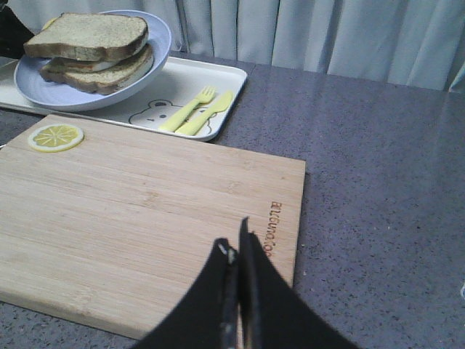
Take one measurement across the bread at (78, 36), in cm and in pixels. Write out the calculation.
Physical size ≈ 16.8 cm
Opposite edges: (34, 36), (147, 38)
Size in the image = √((147 - 34)² + (38 - 36)²) = 113 px
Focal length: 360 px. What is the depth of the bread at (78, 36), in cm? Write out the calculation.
Depth = focal length × physical size / size in the image = 360 × 16.8 / 113 = 53.5 cm
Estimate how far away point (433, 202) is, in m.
0.401
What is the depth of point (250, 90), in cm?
62.0
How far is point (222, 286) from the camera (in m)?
0.083
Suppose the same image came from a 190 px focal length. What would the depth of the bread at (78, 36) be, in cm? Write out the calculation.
Depth = focal length × physical size / size in the image = 190 × 16.8 / 113 = 28.2 cm
